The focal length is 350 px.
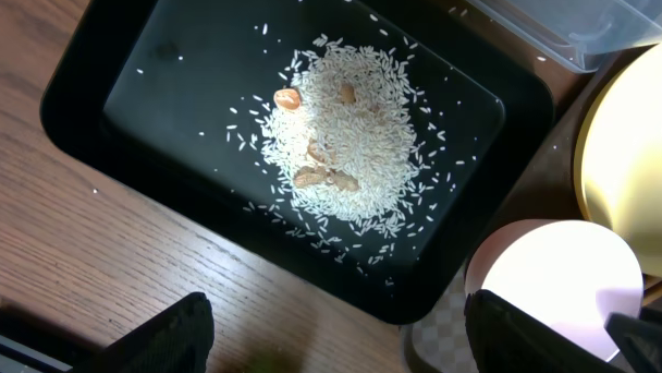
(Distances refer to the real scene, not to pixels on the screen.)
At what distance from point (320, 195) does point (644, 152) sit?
0.25 m

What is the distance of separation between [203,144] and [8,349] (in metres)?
0.20

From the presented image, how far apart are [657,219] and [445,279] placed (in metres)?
0.19

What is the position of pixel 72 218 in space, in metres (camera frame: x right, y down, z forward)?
(-0.184, 0.023, 0.252)

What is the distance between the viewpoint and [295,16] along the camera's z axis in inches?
9.32

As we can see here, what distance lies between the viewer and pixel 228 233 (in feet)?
0.75

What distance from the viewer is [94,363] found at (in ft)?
0.20

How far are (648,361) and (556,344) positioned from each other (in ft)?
0.77

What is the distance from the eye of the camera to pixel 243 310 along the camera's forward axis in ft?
0.90

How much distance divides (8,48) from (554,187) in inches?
15.59

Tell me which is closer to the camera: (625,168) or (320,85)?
(320,85)

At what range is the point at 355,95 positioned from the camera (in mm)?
244

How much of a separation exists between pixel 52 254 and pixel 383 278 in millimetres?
243

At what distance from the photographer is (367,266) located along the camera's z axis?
271 mm

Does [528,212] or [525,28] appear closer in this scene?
[525,28]

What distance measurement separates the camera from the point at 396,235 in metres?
0.27

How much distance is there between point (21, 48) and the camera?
0.758 feet

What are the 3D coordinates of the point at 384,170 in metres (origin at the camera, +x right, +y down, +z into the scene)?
(0.039, -0.011, 0.252)

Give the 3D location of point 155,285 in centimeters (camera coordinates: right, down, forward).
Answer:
(-13.1, 7.4, 26.5)

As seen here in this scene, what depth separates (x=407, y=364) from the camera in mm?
277

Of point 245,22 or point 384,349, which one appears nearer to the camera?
point 245,22
